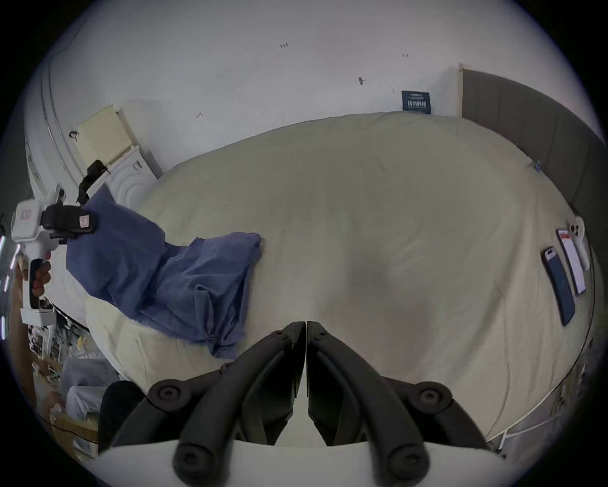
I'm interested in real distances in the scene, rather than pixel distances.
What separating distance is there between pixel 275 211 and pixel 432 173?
13.17 inches

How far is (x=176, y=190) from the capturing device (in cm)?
60.2

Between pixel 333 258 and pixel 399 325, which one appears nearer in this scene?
pixel 399 325

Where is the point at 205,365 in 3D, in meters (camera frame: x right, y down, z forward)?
(-0.129, 0.159, 0.179)

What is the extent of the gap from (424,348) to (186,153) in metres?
1.533

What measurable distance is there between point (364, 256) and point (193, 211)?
44.4 cm

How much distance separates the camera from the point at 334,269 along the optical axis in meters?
0.226

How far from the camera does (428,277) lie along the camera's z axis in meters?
0.184

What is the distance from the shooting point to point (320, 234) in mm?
268

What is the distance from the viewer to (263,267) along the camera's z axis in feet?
0.837

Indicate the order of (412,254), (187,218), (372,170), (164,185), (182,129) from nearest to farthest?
(412,254) < (372,170) < (187,218) < (164,185) < (182,129)

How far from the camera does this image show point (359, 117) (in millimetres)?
676

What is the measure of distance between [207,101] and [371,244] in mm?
1203

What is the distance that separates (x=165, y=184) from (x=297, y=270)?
1.031 meters

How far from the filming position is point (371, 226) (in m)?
0.254

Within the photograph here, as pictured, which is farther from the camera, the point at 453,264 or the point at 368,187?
the point at 368,187

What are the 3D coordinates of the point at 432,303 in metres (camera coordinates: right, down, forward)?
(0.147, 0.068, 0.165)

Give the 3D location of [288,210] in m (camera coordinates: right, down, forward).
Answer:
(-0.029, -0.060, 0.321)

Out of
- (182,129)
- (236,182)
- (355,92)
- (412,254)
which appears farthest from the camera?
(182,129)

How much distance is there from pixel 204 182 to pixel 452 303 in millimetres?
723

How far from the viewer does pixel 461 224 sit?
0.210 metres

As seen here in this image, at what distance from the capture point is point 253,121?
865 millimetres

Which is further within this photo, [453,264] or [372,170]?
[372,170]
